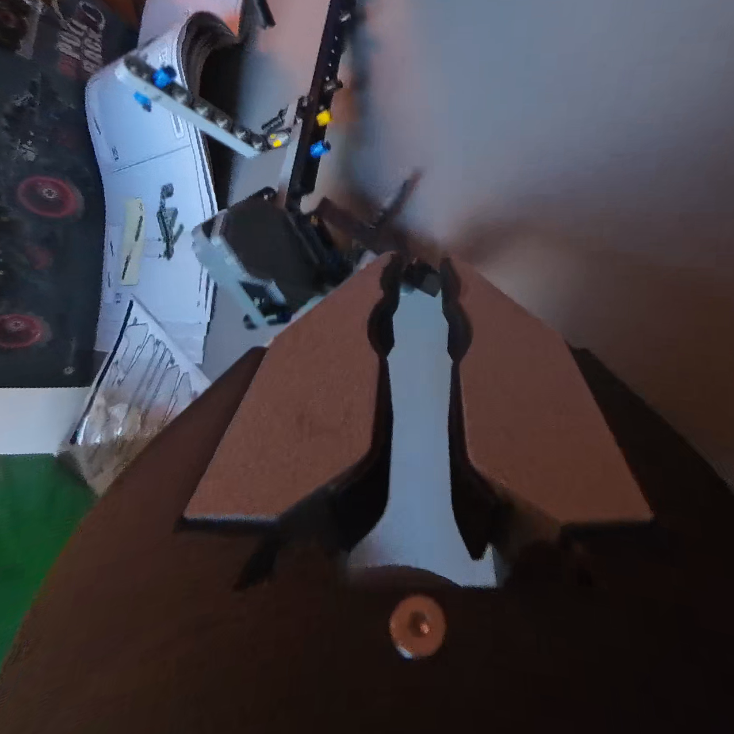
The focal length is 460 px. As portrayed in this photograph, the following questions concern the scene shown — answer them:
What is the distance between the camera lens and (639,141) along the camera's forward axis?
0.416ft

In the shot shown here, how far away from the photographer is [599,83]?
134mm

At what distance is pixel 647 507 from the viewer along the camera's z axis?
0.07m

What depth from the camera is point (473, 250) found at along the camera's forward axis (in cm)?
16.3

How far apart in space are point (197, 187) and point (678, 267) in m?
0.24

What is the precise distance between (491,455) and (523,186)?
0.381 feet

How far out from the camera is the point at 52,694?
58 mm

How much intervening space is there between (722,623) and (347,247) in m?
0.18

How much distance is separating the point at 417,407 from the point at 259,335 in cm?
9.7

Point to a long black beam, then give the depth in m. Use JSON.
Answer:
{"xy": [325, 86], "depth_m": 0.189}

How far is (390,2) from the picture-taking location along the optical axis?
19.0 centimetres

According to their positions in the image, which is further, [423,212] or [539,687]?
[423,212]

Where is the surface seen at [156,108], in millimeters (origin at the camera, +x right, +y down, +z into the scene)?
(-116, -148, 259)

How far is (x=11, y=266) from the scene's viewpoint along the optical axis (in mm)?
301

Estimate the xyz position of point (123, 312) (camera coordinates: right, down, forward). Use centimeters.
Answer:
(-15.2, -4.0, 31.8)

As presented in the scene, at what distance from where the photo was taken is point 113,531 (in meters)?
0.07
